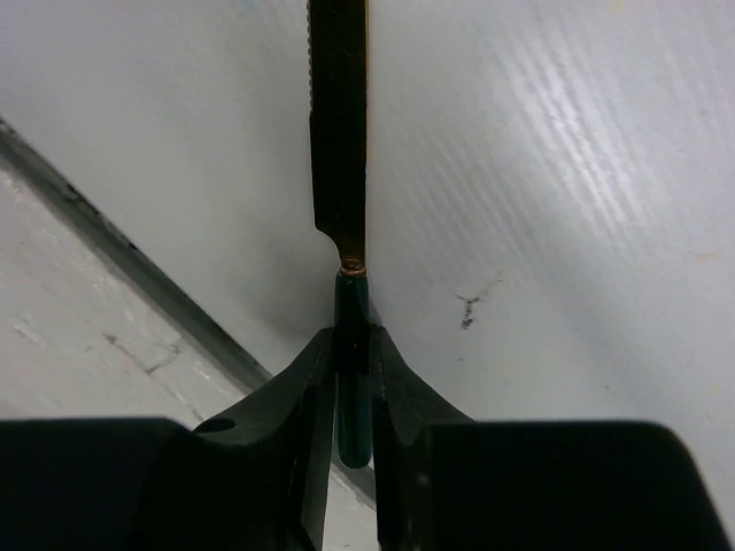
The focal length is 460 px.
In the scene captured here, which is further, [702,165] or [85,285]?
[85,285]

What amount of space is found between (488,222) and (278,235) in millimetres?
59

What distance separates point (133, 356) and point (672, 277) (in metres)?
0.169

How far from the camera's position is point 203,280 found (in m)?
0.139

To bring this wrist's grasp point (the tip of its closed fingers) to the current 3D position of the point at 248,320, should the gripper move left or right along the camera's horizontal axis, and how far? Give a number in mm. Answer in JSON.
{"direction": "left", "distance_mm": 34}

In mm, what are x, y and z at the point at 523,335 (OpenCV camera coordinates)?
(48, 18, 142)

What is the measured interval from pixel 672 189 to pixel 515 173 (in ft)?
0.134

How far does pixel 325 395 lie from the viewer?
10.6 centimetres

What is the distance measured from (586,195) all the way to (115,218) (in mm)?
131

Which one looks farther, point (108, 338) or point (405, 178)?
point (108, 338)

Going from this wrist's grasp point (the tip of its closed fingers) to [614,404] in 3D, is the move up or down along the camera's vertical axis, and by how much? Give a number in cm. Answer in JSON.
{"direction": "down", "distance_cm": 2.4}

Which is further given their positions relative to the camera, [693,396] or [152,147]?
[693,396]

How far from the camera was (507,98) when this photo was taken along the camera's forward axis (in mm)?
107

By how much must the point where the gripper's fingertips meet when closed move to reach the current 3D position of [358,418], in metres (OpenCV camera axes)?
(0.002, 0.027, 0.001)

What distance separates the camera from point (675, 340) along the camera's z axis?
0.140m

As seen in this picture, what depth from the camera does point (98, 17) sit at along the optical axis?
10.4cm

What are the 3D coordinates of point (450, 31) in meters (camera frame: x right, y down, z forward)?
(0.018, -0.055, 0.101)

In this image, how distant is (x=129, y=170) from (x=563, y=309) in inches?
5.15

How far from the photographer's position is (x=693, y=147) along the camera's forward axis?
11.0 cm

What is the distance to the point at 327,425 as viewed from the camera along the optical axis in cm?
11.0

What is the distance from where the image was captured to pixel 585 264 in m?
0.128

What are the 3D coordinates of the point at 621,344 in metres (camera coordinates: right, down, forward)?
(0.080, 0.021, 0.142)

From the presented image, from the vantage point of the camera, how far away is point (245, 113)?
11.3cm

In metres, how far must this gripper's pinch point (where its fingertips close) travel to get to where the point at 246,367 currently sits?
0.040
